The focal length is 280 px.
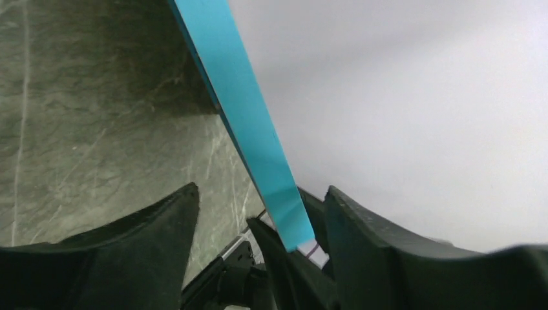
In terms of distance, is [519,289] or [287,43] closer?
[519,289]

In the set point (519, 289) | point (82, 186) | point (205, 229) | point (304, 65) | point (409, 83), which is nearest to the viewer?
point (519, 289)

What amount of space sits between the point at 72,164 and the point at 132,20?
23.0 centimetres

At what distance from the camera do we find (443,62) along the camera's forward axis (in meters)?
0.51

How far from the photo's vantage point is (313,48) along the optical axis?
605mm

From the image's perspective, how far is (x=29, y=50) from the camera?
29.4 cm

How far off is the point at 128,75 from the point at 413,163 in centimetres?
55.3

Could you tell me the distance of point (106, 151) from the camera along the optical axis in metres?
0.35

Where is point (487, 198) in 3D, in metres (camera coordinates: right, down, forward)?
(0.426, 0.083, 0.548)

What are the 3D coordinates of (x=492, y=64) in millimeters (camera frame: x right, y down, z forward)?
(384, -161, 484)

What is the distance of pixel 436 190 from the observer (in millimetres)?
582

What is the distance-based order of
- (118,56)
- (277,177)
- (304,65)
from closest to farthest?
(277,177) → (118,56) → (304,65)

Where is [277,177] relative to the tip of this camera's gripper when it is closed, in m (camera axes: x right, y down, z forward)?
(0.008, -0.006, 0.005)

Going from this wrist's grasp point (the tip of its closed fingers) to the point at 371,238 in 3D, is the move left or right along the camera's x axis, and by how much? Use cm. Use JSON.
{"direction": "right", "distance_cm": 3.5}

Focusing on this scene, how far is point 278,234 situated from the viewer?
0.17 m

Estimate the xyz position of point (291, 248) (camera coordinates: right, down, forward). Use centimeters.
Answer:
(1.2, 5.8, 17.6)

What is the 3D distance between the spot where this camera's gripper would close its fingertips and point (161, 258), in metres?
0.06

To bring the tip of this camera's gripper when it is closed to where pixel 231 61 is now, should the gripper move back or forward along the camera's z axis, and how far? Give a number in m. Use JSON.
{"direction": "back", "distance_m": 0.020}

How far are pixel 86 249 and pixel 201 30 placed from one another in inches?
3.90

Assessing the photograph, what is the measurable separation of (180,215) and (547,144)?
25.16 inches

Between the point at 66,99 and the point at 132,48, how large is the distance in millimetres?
130

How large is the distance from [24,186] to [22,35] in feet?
0.52

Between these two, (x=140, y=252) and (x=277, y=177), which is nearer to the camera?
(x=140, y=252)

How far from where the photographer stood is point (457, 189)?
0.56 m

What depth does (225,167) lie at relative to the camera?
0.57 meters

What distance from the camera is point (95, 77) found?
0.35 meters

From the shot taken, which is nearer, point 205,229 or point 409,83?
point 205,229
